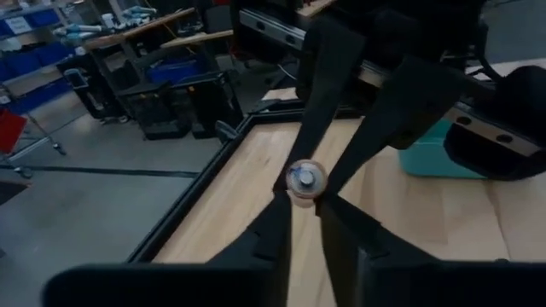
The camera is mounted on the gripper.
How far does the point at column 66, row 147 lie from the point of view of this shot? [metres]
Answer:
3.41 m.
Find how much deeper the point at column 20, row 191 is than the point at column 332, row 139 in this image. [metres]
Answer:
2.20 m.
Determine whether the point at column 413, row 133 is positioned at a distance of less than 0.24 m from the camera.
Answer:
Yes.
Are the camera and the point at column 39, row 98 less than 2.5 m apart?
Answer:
No.
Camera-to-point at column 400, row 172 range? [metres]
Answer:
0.37 m.
